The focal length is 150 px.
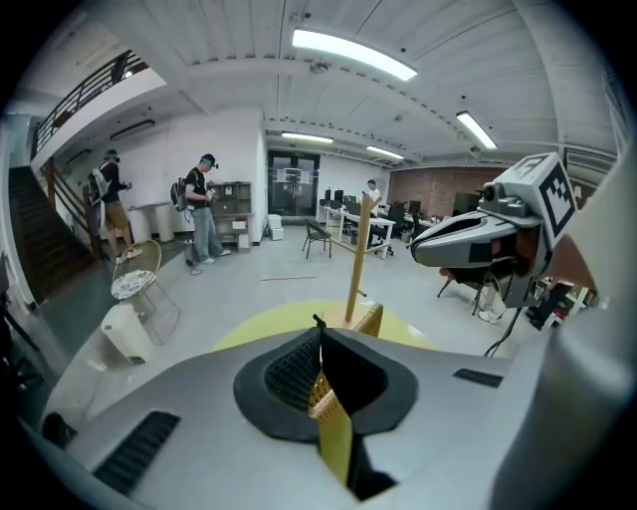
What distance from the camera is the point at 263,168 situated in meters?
3.262

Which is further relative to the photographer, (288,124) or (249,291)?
(288,124)

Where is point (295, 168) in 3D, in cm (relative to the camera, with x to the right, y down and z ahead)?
(-76.4, -282.0, 460.3)

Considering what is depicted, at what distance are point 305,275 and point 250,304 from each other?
862 mm

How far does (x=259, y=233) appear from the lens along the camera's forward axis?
3097 millimetres

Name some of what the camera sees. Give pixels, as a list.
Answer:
- wire chair (140, 280)

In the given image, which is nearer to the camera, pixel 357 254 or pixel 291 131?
pixel 357 254

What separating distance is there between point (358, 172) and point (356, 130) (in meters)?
1.831

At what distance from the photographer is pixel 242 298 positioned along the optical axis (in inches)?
59.59

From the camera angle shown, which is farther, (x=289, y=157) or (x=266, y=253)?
(x=289, y=157)

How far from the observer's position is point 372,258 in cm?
281.9

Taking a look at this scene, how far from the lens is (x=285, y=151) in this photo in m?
4.331

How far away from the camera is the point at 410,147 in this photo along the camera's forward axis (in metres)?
3.378

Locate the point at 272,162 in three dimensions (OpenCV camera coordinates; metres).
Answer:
(-1.501, -2.962, 4.377)

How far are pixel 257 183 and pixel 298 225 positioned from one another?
8.473 feet

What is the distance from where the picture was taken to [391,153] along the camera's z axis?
3.472 metres

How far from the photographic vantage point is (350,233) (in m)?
4.339

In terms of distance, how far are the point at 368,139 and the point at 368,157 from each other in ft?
4.049
